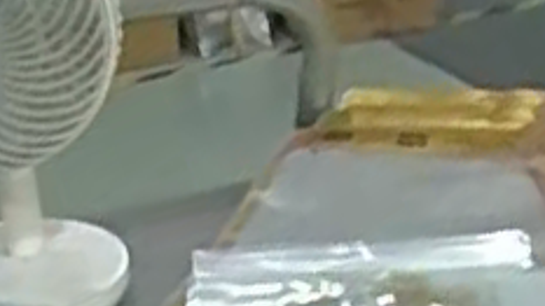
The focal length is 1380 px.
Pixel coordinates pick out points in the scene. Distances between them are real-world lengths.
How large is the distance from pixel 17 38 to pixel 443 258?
264 mm

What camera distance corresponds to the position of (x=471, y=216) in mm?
878

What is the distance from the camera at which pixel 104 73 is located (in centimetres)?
72.9

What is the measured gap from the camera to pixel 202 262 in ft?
2.75

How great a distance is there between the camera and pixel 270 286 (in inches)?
30.30

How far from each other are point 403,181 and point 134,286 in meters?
0.20

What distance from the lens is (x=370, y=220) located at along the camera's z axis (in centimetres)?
90.2

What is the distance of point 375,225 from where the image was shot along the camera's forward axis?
900 millimetres

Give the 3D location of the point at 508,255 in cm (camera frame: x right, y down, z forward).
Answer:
(13.3, 5.8, 79.0)

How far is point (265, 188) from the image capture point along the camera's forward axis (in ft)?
3.00

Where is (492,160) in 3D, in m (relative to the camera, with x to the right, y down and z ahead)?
(0.145, 0.004, 0.927)

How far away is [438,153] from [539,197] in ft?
0.32

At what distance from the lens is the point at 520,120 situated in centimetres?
96.9

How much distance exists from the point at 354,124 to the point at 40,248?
26.1 centimetres

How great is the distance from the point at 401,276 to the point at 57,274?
0.701 feet

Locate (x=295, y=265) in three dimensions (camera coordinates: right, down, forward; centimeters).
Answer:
(1.3, 6.4, 78.9)

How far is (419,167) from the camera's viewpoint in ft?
3.09

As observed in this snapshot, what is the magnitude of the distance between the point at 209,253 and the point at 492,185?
0.19 metres
